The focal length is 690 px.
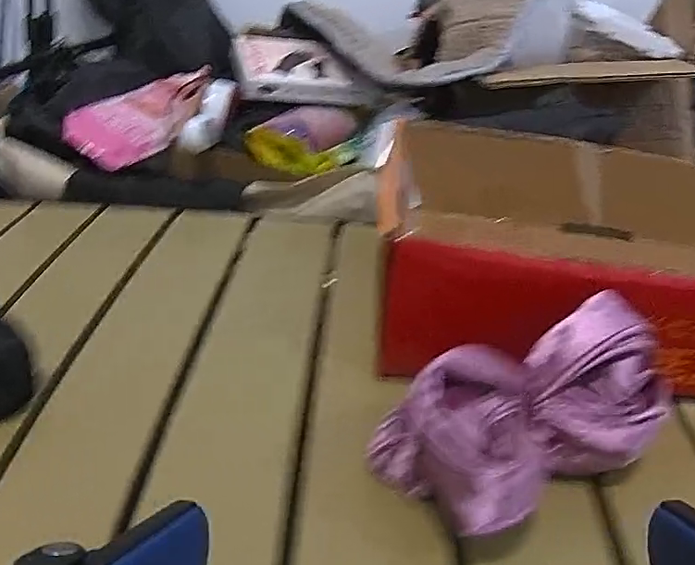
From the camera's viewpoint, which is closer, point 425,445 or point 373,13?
point 425,445

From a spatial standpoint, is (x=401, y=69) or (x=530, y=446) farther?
(x=401, y=69)

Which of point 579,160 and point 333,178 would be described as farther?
point 333,178

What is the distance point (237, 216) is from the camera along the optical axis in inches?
19.55

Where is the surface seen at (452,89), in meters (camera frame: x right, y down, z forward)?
(0.090, -0.173, 0.596)

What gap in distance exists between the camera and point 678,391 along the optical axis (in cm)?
31.2

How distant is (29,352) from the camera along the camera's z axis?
27.9 centimetres

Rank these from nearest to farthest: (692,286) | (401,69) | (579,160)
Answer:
(692,286)
(579,160)
(401,69)

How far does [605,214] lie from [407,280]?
278 millimetres

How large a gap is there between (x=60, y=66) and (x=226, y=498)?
0.644 metres

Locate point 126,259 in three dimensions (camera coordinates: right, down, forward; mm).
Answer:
(-140, -16, 422)

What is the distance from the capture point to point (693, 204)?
49.4 cm

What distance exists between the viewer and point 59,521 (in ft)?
0.734

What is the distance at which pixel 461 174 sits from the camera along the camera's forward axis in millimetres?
501

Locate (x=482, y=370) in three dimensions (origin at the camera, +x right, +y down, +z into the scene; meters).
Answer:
(0.046, 0.030, 0.233)

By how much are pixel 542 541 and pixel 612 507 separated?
0.121ft

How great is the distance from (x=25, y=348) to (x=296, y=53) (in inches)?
19.03

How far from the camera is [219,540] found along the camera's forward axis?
224 millimetres

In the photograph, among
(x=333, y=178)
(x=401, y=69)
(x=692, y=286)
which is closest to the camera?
(x=692, y=286)

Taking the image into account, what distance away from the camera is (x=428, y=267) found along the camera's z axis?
0.290 metres

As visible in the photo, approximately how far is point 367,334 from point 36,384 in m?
0.168

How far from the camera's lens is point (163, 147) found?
2.096 feet

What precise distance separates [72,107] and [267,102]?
199 millimetres
